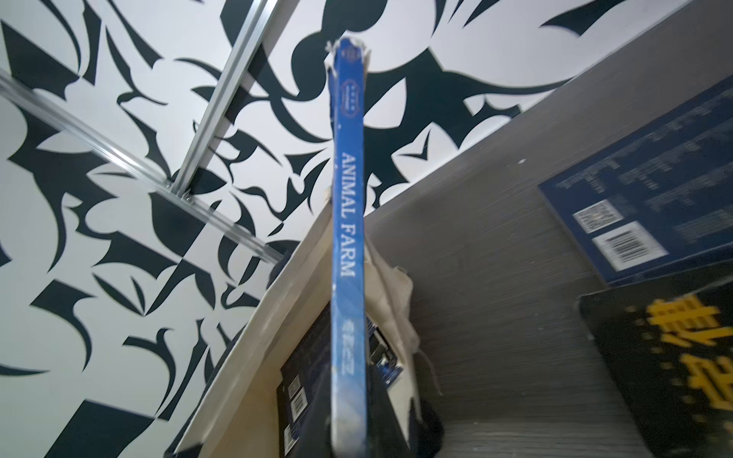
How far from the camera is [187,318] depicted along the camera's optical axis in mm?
677

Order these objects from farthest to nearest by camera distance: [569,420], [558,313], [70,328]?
[70,328]
[558,313]
[569,420]

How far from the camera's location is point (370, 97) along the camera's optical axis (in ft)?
1.644

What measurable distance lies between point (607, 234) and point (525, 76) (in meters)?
0.319

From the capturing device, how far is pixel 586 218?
246mm

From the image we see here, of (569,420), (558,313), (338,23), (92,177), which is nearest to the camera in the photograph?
(569,420)

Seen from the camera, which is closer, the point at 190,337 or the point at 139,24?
the point at 139,24

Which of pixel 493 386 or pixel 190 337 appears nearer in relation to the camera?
pixel 493 386

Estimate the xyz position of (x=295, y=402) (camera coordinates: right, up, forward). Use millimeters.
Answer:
(-87, -240, 384)

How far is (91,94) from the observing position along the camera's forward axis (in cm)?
61.2

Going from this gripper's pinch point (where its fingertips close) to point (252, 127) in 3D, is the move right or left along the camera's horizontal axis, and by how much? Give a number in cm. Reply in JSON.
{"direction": "left", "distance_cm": 24.0}

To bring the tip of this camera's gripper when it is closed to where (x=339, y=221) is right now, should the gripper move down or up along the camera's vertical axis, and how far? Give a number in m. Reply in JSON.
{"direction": "up", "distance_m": 0.053}

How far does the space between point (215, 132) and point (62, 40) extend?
32.1 cm

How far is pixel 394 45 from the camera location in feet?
1.423

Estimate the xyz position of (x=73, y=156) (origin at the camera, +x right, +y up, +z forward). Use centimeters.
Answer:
(-69.1, 17.2, 63.1)

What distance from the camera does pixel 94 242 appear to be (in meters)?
0.605

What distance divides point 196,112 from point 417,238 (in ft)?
1.847

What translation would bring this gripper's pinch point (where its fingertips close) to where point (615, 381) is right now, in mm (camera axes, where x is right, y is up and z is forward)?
(167, -39, 69)

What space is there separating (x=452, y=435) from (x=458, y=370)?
0.059 metres

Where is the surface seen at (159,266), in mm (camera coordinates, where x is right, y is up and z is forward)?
(-510, -87, 675)

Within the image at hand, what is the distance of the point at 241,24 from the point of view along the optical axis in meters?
0.450

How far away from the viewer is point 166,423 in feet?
1.904

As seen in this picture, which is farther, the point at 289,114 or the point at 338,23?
the point at 289,114

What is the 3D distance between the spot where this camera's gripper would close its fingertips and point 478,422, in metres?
0.237

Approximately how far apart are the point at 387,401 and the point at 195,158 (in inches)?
29.85

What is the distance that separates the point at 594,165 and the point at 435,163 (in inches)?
12.62

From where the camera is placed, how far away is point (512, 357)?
0.855 feet
